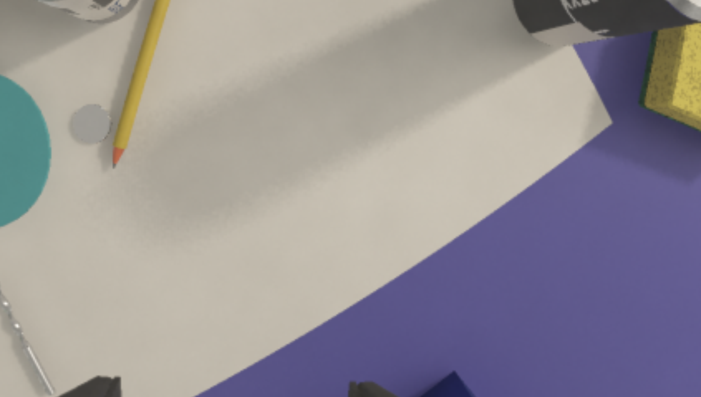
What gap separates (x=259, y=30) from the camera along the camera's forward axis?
0.298 metres

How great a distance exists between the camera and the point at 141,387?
0.321m

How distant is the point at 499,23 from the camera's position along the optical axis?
31.5 centimetres

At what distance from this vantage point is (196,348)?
0.321 meters

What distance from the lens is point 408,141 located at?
0.318m

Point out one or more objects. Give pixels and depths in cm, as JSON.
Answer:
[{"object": "coin", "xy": [91, 123], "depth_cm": 29.2}, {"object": "pen", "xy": [143, 62], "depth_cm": 28.5}]

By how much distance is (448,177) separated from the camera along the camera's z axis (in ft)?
1.063

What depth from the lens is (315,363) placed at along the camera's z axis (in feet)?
1.090
